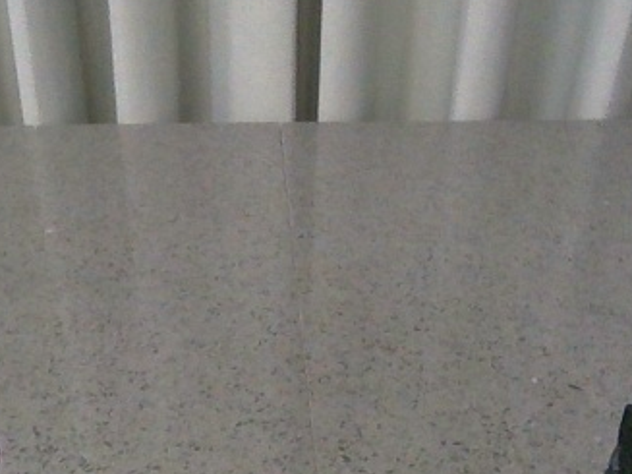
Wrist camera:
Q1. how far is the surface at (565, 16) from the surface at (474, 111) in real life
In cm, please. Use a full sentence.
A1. Measured in 3D, the distance from the surface at (474, 111) to the surface at (565, 16) is 10.6 cm.

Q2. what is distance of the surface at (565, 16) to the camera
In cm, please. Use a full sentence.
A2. Looking through the camera, the surface at (565, 16) is about 68.7 cm away.

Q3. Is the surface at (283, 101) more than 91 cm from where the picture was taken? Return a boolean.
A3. false

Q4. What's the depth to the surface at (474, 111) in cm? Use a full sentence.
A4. By my estimate, the surface at (474, 111) is 70.2 cm from the camera.

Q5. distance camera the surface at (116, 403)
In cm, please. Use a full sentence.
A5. The surface at (116, 403) sits 34.1 cm from the camera.

